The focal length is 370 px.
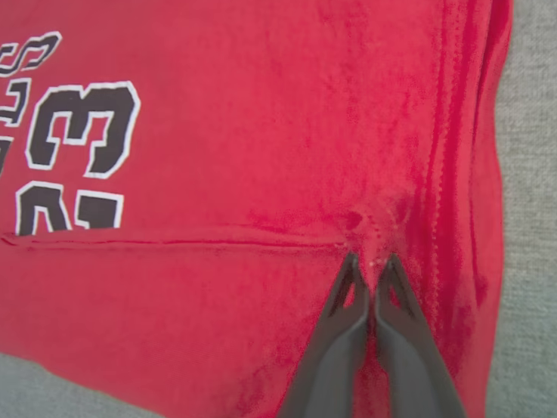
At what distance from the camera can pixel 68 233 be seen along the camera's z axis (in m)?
0.186

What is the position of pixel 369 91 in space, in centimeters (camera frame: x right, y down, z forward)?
(2.9, -3.7, 11.5)

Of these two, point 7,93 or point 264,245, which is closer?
point 264,245

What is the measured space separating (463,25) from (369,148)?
4.4 cm

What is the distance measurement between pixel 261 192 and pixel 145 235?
54 mm

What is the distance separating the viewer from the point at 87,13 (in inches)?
8.36

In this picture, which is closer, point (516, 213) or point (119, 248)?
point (516, 213)

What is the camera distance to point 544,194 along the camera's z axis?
3.40 inches

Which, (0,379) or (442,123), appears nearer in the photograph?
(442,123)

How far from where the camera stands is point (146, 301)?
0.152m

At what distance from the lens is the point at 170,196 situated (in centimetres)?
15.2

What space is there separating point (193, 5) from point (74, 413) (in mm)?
186

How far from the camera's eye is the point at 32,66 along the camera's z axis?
9.14 inches

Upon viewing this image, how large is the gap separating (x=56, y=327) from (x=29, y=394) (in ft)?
0.186

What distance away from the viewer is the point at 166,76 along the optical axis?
0.161m

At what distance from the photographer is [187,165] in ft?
0.486

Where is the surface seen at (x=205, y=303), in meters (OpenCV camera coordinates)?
(-0.025, 0.033, 0.136)

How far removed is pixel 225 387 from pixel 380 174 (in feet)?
0.283

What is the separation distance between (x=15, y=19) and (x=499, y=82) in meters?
0.285

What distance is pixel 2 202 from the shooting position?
22.3 centimetres

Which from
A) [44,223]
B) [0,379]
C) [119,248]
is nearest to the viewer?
[119,248]

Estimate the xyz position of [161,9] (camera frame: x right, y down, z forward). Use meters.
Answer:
(-0.049, -0.085, 0.173)

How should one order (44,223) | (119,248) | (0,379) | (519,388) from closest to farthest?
(519,388) < (119,248) < (44,223) < (0,379)
